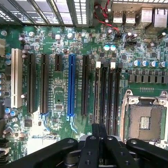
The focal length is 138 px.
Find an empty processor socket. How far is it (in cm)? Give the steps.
Location: (145, 120)
Edge pixels: (129, 121), (160, 123)
Size in the image = √((160 - 129)² + (123 - 121)²) = 31 px
Physical size ≈ 4.9 cm
Distance from the camera = focal length × physical size / size in the image = 138 × 4.9 / 31 = 21.8 cm
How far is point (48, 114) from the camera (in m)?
0.214
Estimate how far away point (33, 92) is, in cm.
20.8
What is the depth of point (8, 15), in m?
0.175
